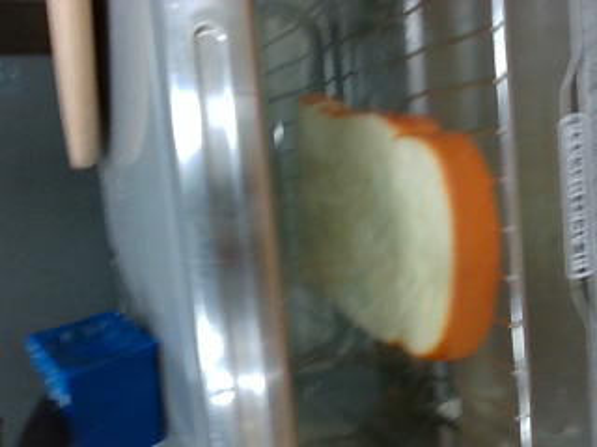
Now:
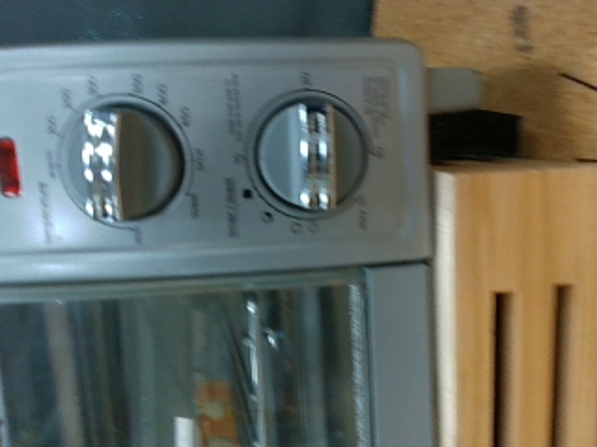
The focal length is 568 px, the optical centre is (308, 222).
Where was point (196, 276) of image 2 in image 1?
out of view
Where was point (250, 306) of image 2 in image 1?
out of view
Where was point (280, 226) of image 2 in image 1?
out of view
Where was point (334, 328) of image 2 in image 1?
out of view
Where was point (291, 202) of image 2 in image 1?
out of view
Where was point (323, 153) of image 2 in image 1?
out of view
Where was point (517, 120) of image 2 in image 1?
out of view
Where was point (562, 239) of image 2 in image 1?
out of view
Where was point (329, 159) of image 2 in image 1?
out of view
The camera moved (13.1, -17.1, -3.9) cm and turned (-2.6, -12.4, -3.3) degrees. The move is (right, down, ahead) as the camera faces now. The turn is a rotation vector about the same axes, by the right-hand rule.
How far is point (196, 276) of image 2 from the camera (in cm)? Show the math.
Same point in image 1: out of view, so can't triangulate
Depth ≈ 19.7 cm
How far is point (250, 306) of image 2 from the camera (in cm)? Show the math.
Same point in image 1: out of view, so can't triangulate
Depth ≈ 20.5 cm
